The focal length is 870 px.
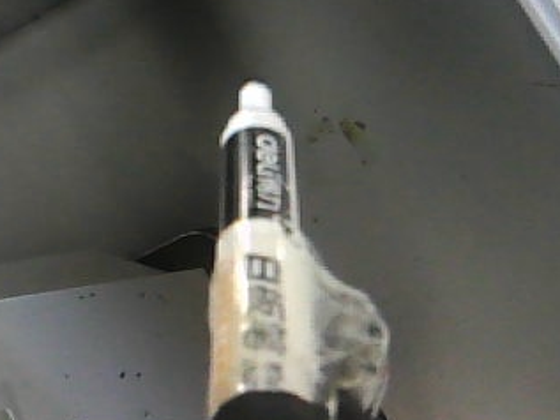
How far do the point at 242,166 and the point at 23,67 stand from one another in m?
1.222

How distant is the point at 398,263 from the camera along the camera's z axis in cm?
110.3

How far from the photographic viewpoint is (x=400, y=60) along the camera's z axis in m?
1.175

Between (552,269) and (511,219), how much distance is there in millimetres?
77

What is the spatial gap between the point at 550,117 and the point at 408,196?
197 mm

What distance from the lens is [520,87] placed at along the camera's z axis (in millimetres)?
1124

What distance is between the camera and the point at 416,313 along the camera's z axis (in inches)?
42.60

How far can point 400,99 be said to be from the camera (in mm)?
1161

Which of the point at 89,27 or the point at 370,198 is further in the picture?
the point at 89,27

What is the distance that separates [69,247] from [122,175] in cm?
12.7

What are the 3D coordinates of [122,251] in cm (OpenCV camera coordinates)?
(-21.9, 5.8, 120.4)

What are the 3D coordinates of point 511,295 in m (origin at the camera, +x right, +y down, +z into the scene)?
(0.279, 0.104, 1.059)

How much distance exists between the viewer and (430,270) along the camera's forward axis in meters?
1.091

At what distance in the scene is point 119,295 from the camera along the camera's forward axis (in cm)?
79.5

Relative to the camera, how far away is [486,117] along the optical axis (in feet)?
3.691

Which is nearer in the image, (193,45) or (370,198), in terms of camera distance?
(370,198)

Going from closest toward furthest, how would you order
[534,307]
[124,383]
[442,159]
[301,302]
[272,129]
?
[301,302] < [272,129] < [124,383] < [534,307] < [442,159]

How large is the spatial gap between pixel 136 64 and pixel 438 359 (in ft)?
1.963

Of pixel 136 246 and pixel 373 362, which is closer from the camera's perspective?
pixel 373 362

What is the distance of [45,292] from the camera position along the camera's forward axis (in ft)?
2.319

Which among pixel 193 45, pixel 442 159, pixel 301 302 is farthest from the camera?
pixel 193 45

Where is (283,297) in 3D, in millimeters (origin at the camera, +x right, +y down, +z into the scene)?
(1, 14, 141)

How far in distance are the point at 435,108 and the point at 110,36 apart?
0.489m
